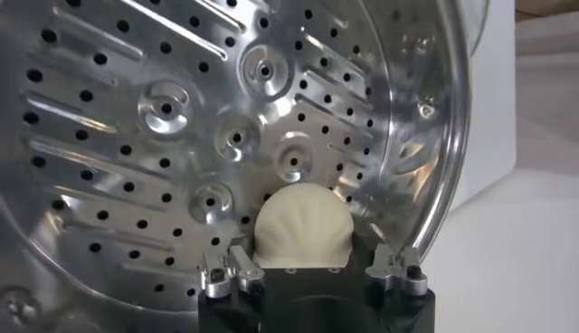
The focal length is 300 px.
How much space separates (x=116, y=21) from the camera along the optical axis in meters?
0.17

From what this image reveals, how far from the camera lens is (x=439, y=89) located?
212 mm

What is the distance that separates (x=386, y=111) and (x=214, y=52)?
15.0 cm

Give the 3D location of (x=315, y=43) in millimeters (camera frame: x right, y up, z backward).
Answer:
(18, 97, -224)

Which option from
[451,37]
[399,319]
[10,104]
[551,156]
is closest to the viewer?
[399,319]

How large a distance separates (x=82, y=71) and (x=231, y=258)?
0.14 meters

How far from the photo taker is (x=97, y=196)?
0.621 feet

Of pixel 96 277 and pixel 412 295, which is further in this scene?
pixel 96 277

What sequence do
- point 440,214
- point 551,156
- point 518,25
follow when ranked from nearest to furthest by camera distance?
1. point 440,214
2. point 551,156
3. point 518,25

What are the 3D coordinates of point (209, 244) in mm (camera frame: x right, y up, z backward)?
(-64, -56, -230)

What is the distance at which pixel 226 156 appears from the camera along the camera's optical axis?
0.713 feet

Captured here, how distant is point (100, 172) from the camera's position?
0.19 metres

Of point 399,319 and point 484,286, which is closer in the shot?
point 399,319

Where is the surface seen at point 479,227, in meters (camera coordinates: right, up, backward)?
(0.340, -0.100, -0.534)

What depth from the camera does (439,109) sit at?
21.8cm

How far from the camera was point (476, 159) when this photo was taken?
1.844 ft

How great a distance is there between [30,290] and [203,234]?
103mm

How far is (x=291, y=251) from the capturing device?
0.22 m

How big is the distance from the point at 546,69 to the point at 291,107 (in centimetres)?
121.9

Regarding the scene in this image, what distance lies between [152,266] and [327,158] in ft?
0.52

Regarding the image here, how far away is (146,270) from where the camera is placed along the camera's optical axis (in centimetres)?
21.3

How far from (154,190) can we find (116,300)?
0.275 ft
